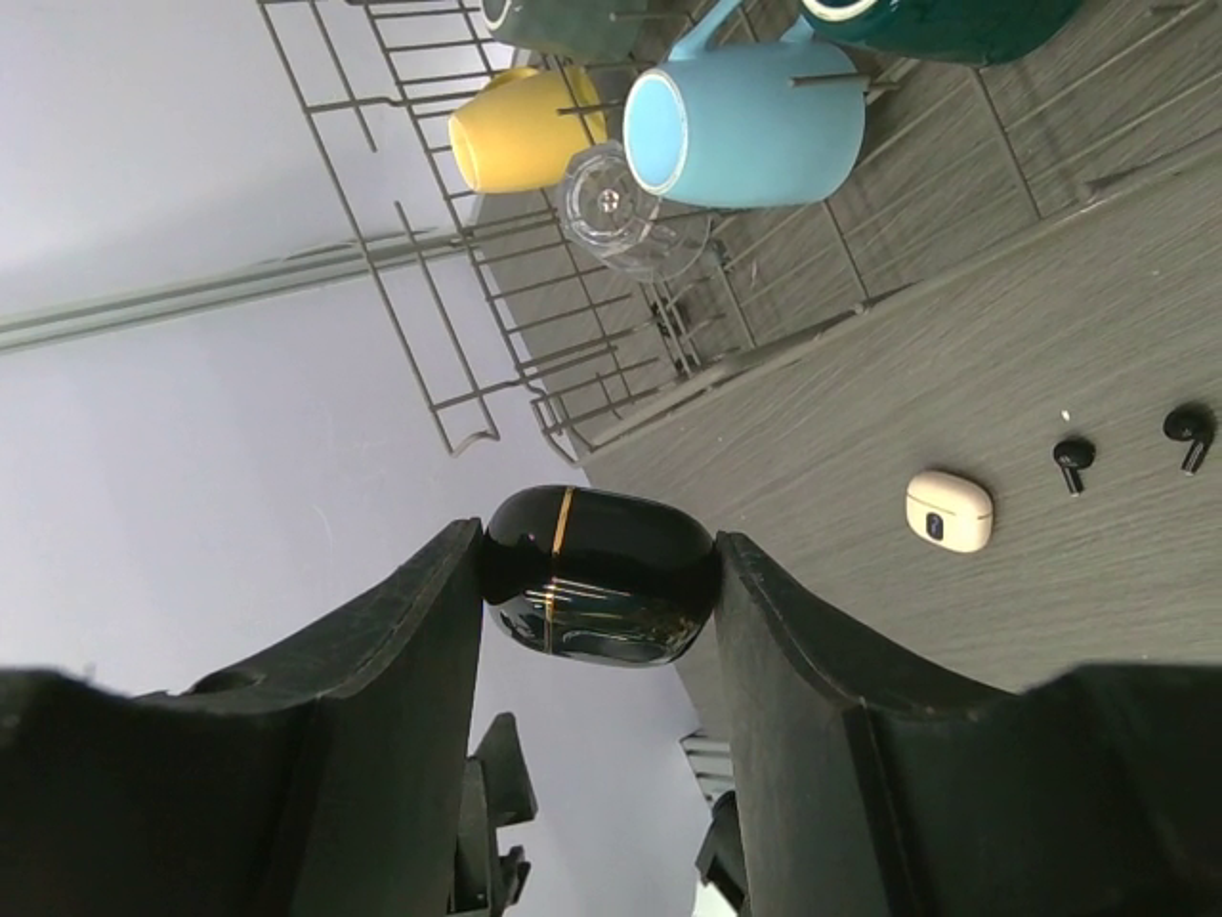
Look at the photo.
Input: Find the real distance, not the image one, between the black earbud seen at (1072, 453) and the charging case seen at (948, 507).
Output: 7.7 cm
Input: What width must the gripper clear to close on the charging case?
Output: 4.9 cm
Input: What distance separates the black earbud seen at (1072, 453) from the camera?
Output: 37.6 cm
